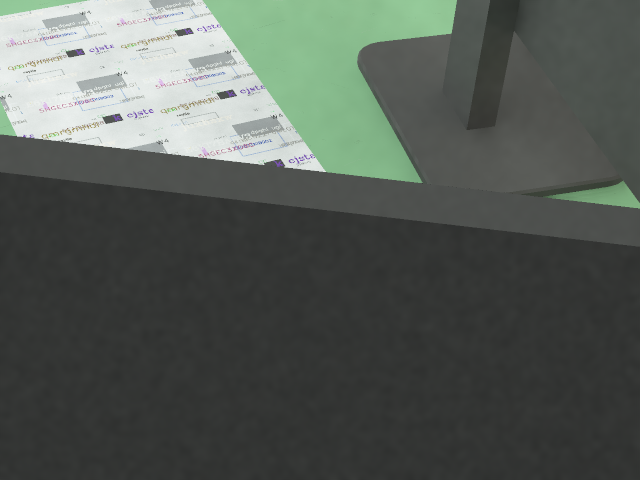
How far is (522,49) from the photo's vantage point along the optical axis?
1166 mm

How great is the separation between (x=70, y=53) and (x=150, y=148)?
14.7 cm

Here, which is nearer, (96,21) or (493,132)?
(493,132)

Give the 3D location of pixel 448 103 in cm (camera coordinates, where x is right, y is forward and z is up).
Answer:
(10.6, 109.8, 11.3)

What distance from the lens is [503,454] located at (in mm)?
514

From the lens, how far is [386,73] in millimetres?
1124

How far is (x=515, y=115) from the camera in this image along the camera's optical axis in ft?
3.582

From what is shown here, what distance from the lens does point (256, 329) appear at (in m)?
0.481

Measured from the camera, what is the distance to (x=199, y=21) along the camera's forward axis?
118.0 centimetres

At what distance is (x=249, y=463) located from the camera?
533mm

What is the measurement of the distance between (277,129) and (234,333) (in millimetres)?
600

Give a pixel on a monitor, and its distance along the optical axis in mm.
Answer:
[530,113], 1095 mm

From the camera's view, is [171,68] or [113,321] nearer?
[113,321]

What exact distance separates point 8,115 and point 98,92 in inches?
3.03

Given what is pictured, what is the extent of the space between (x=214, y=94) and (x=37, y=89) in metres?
0.145

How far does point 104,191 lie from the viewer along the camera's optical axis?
1.458 ft

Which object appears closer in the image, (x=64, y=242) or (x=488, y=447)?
(x=64, y=242)

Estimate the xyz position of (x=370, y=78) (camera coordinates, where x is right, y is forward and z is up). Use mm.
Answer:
(43, 1118, 136)
